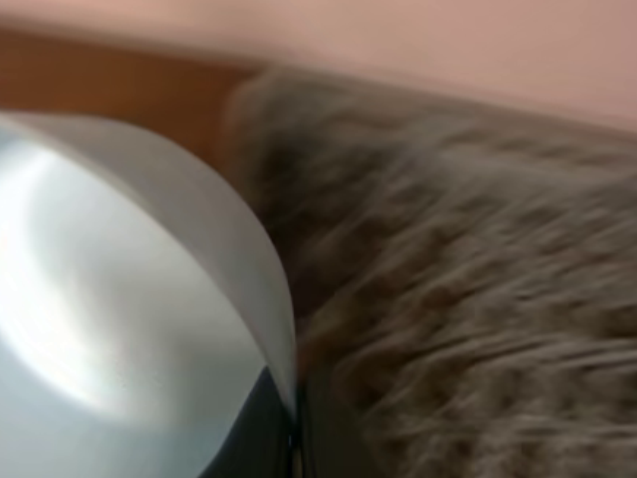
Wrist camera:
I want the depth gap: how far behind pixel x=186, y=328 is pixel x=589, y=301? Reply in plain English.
Around 0.294 meters, I think.
